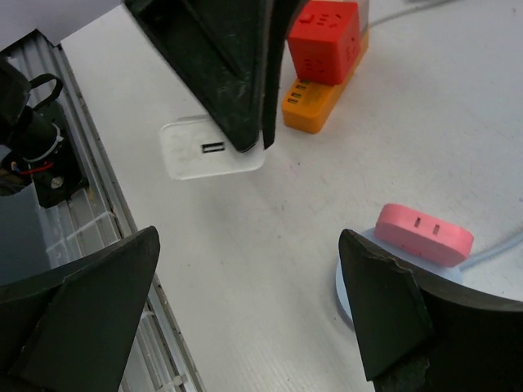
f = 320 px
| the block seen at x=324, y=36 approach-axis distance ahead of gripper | 24.5 centimeters |
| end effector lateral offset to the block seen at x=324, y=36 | right 6.7 centimeters |
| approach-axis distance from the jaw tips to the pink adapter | 3.5 centimeters |
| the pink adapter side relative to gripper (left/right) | right |
